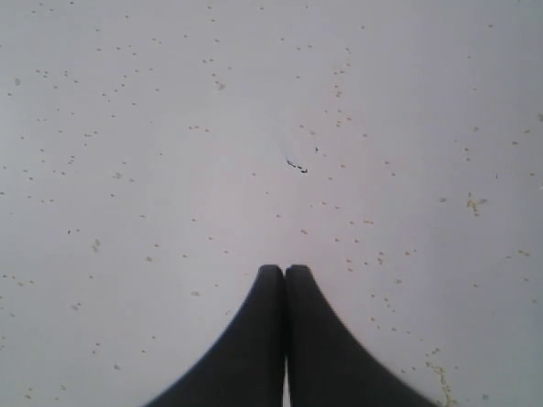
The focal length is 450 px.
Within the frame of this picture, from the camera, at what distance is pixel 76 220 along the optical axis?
1.045ft

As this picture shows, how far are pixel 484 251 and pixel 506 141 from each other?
0.209 ft

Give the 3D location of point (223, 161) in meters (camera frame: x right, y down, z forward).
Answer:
(-0.032, -0.028, 0.295)

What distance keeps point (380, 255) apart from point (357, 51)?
127 millimetres

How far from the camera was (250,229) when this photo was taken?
0.289m

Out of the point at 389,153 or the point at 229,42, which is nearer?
the point at 389,153

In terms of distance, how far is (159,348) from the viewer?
0.301 metres

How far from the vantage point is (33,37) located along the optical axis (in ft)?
1.093

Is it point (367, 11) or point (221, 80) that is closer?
point (367, 11)

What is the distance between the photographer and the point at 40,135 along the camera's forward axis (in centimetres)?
32.8

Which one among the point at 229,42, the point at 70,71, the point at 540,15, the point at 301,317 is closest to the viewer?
the point at 301,317

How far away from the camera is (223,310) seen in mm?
292

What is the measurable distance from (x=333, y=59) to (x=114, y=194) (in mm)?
173

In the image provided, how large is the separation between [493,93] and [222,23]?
0.176 m

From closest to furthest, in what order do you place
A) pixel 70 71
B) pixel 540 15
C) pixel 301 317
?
pixel 301 317
pixel 540 15
pixel 70 71

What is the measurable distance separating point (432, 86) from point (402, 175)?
5.6 cm

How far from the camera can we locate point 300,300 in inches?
3.77

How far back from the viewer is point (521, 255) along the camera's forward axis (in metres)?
0.252

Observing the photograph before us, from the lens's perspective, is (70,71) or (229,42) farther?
(70,71)

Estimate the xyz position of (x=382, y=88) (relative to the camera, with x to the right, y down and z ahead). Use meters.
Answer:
(0.068, -0.071, 0.272)

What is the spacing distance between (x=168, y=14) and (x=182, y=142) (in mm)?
91

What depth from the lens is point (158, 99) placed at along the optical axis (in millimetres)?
308

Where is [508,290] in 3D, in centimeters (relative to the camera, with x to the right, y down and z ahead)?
(13.2, 4.8, 25.3)
